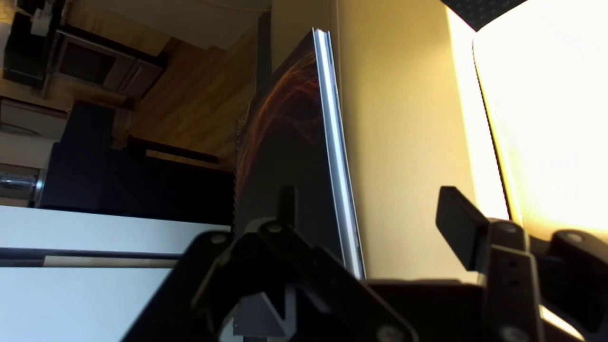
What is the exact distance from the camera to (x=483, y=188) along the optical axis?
14.89 inches

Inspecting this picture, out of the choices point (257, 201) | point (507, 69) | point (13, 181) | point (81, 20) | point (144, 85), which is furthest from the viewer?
point (144, 85)

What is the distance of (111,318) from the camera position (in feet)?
3.872

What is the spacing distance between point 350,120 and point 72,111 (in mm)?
1385

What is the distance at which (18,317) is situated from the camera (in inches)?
40.71

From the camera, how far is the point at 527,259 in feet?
0.321

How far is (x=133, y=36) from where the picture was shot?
2901 millimetres

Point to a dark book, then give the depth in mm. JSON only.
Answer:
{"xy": [285, 143], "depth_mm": 284}

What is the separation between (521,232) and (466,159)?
269mm

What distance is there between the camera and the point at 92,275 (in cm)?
117.0

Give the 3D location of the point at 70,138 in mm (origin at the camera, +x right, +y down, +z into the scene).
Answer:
(-851, -119, 1258)

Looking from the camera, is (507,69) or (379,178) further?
(507,69)

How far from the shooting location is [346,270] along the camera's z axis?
3.66 inches

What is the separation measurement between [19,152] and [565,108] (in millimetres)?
4918

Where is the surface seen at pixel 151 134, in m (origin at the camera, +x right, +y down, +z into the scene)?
(-1.407, -0.340, 3.170)

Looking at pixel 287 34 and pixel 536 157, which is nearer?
pixel 287 34

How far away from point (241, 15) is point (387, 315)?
207.4 cm

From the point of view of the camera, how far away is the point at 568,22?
35.7 cm
